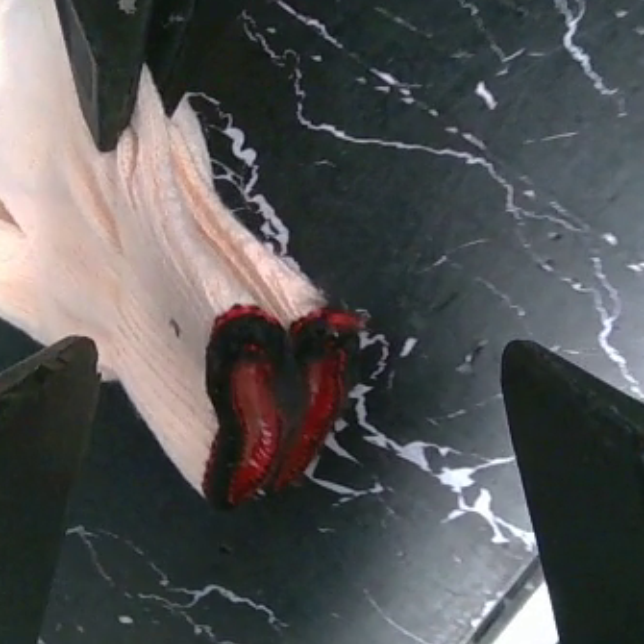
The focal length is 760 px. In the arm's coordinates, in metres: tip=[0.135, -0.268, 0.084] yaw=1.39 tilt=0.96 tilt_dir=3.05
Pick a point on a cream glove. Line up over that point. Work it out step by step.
Cream glove: at (191, 298)
Spot straight below the gripper: (298, 356)
Offset right in the image ≈ -0.025 m
Offset up in the image ≈ 0.012 m
Image right, in the arm's axes = (cos(yaw), sin(yaw)) = (cos(1.39), sin(1.39)) = (0.180, 0.984)
Image up, in the arm's axes = (-sin(yaw), cos(yaw)) = (-0.984, 0.180)
Move = offset right × image right + offset up × image up = -0.025 × (0.180, 0.984) + 0.012 × (-0.984, 0.180) = (-0.016, -0.022) m
Goal = tip + move = (0.135, -0.268) + (-0.016, -0.022) = (0.119, -0.290) m
Distance to move = √((-0.016)² + (-0.022)²) = 0.027 m
Lined up already (within 0.02 m)? 0.027 ≥ 0.02, so no
